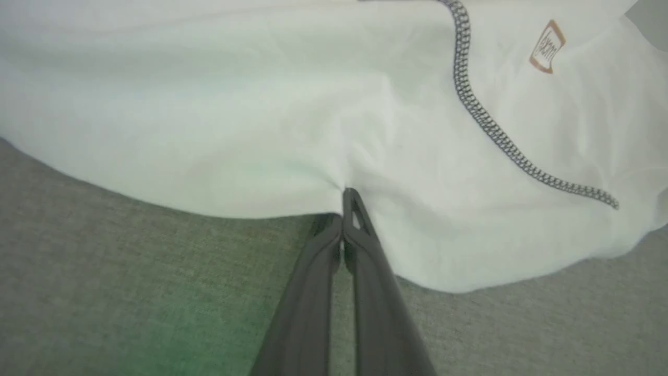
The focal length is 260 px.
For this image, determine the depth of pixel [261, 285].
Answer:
It's roughly 8.9 centimetres from the lens.
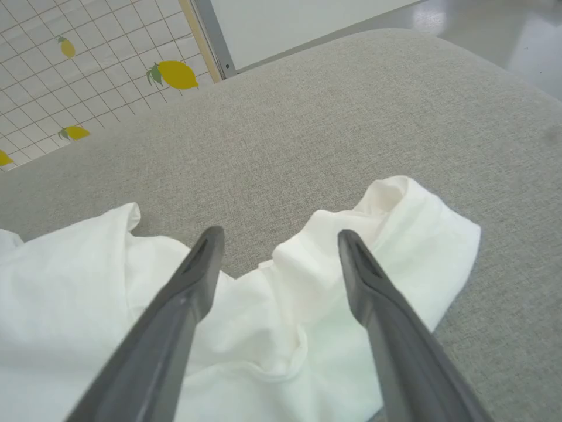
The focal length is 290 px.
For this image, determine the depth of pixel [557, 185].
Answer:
It's roughly 17.9 centimetres from the lens.
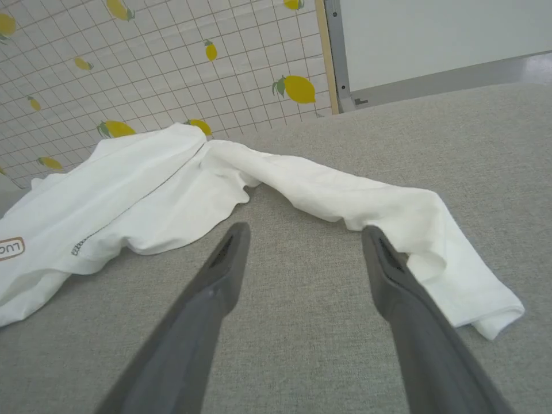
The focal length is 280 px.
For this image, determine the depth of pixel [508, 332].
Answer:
It's roughly 15.1 centimetres from the lens.
